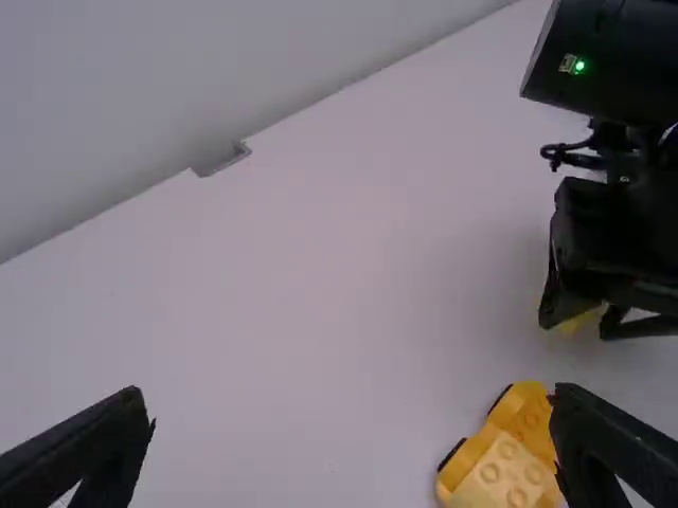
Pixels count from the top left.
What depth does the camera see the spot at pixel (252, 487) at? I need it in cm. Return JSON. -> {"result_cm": 25.4}
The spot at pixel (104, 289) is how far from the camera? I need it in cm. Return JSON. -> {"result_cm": 36.2}
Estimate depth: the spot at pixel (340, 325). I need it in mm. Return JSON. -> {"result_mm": 324}
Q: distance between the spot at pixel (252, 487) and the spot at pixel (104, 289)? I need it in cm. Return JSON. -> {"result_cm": 22.1}
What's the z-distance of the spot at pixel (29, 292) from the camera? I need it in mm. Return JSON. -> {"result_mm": 366}
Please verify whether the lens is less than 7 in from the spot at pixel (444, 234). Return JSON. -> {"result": false}
